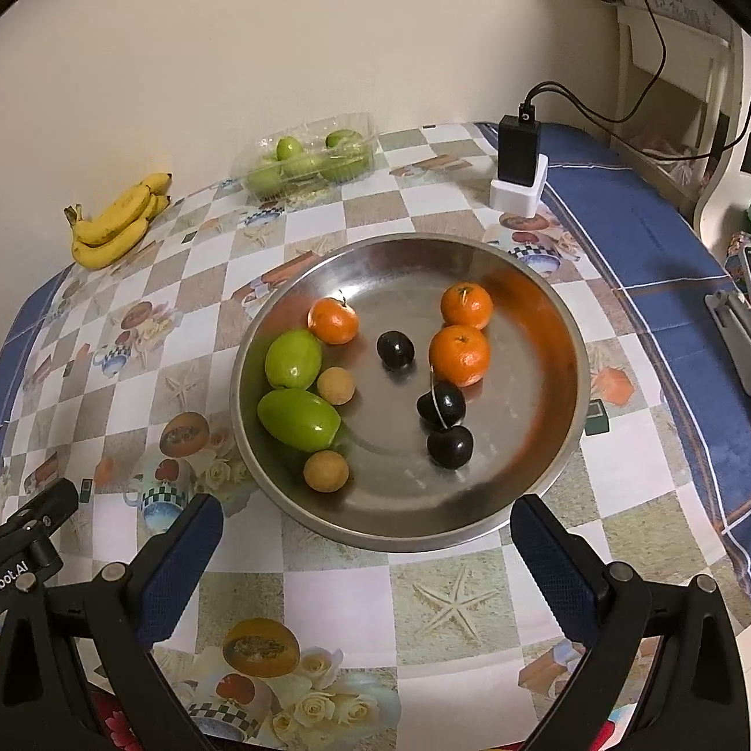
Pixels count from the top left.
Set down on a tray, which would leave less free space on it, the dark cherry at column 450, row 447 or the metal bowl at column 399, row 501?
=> The metal bowl.
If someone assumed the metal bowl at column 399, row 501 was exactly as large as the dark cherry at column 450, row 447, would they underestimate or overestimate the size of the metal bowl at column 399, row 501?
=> Underestimate.
